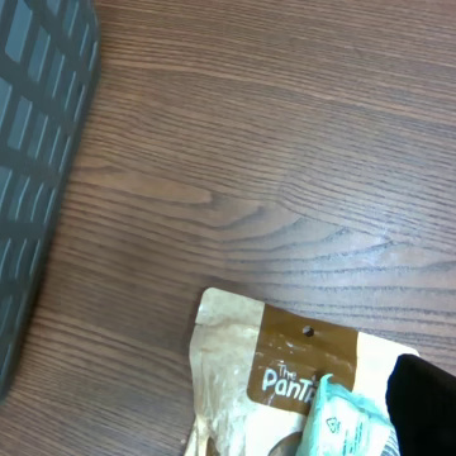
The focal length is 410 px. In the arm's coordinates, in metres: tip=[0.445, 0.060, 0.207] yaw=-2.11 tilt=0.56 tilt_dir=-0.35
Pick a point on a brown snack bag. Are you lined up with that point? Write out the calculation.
Brown snack bag: at (265, 350)
Where the gripper would land: (214, 303)
Offset right in the image ~ 0.034 m
Offset up in the image ~ -0.028 m
Image right, in the arm's axes = (cos(yaw), sin(yaw)) = (cos(-2.11), sin(-2.11)) = (-0.513, -0.858)
Image up, in the arm's axes = (-sin(yaw), cos(yaw)) = (0.858, -0.513)
Move = offset right * image right + offset up * image up = 0.034 * (-0.513, -0.858) + (-0.028) * (0.858, -0.513) = (-0.041, -0.015) m
New position = tip + move = (0.445, 0.060) + (-0.041, -0.015) = (0.404, 0.045) m
Distance to move = sqrt((-0.041)**2 + (-0.015)**2) = 0.044 m
Lined up (within 0.02 m)? 0.044 >= 0.02, so no
